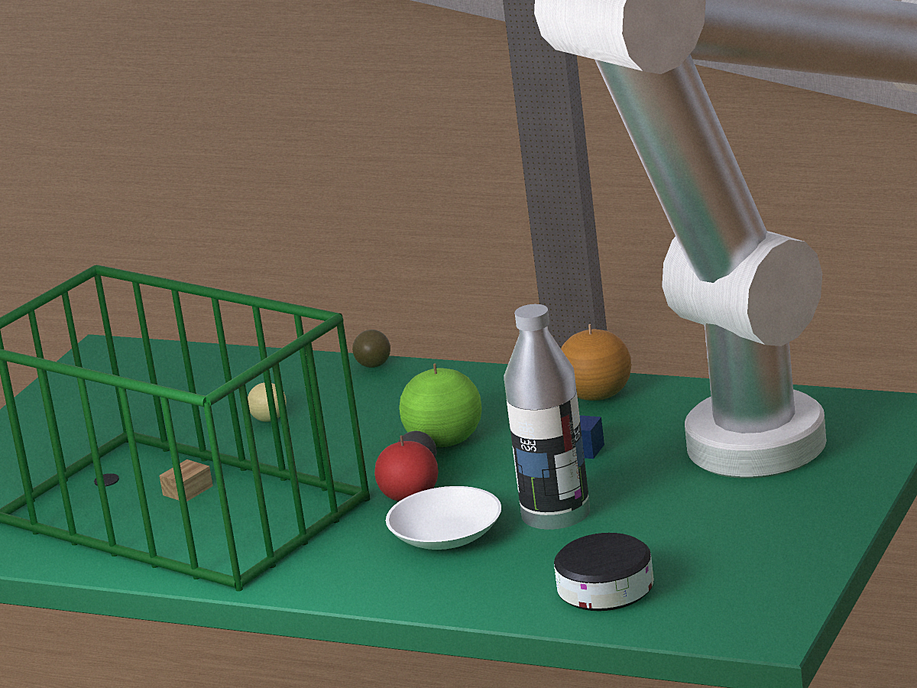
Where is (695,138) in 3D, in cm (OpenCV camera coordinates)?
(20.8, -18.0, 256.6)

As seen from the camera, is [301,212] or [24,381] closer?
[24,381]

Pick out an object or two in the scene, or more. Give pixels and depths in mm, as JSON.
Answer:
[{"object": "coin", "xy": [108, 479], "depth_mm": 2882}, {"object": "block", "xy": [192, 479], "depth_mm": 2822}]

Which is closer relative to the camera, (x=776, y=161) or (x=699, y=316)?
(x=699, y=316)

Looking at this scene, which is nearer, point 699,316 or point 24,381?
point 699,316

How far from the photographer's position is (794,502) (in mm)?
2671

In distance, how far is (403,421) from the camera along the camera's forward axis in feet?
9.331

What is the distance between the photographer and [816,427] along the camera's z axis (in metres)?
2.732

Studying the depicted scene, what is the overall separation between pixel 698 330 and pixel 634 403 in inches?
72.31

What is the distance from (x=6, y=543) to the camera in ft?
9.149

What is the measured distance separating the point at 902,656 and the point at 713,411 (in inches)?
42.82

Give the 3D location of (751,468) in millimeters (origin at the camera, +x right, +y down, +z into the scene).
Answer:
(272, 116, 2716)

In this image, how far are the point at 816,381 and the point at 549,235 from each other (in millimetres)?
468

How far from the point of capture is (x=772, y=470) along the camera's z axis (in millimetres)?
2716

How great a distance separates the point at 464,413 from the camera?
9.267 feet

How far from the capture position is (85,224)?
5.487 meters

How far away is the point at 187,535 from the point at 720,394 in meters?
0.512

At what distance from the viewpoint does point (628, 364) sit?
289.5 centimetres
